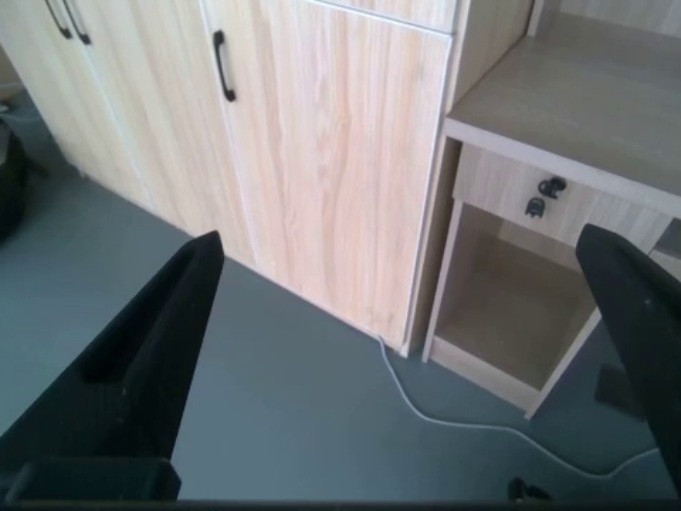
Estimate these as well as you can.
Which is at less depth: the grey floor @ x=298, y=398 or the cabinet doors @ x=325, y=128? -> cabinet doors
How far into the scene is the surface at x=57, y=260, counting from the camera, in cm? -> 133.6
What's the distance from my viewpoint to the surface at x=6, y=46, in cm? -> 120.3
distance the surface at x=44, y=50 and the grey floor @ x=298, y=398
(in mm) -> 1015
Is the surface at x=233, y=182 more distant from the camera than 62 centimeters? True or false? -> True.
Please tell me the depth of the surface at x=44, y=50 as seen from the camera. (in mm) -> 1117
